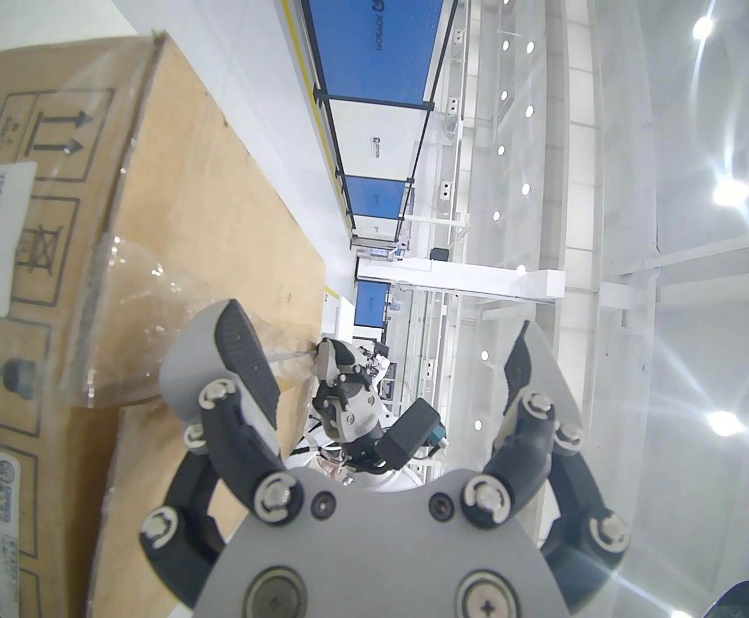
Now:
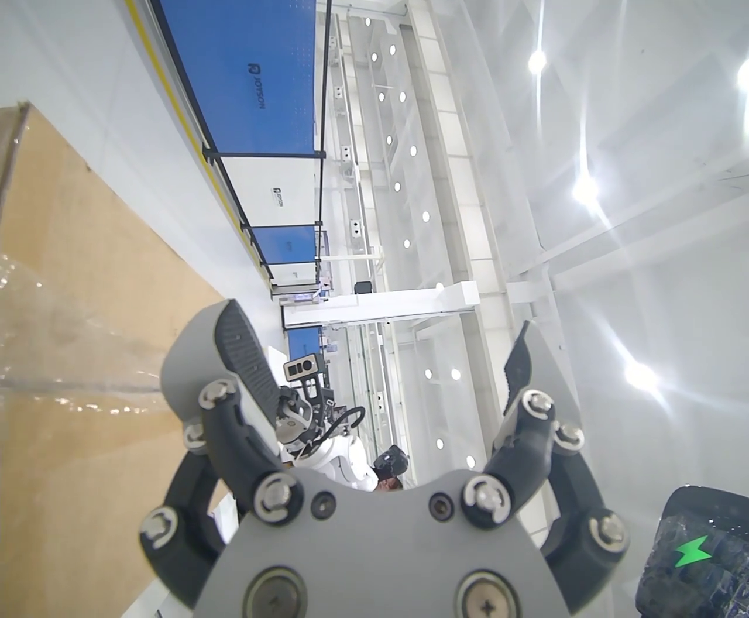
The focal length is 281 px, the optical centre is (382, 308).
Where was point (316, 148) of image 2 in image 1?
[425, 99]
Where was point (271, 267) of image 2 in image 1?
[356, 217]
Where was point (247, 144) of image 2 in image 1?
[355, 87]
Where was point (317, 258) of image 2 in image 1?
[401, 217]
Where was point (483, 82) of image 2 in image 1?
[629, 44]
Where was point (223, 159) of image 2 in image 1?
[331, 102]
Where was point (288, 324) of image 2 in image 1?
[360, 275]
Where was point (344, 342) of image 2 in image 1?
[408, 304]
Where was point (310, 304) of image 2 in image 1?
[384, 260]
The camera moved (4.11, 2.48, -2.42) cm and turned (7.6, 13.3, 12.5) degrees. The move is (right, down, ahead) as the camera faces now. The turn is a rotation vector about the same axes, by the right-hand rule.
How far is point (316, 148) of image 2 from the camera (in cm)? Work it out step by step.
Same point in image 1: (425, 99)
Lens distortion: too large to triangulate
Estimated depth ≈ 276.9 cm
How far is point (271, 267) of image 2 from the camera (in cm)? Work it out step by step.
Same point in image 1: (356, 217)
Lens distortion: small
Without the rotation = (356, 217) rotated by (-7.6, -13.3, -12.5) degrees = (274, 268)
Parallax in x = 274 - 271 = 3 px, too small to triangulate
Estimated depth ≈ 498.8 cm
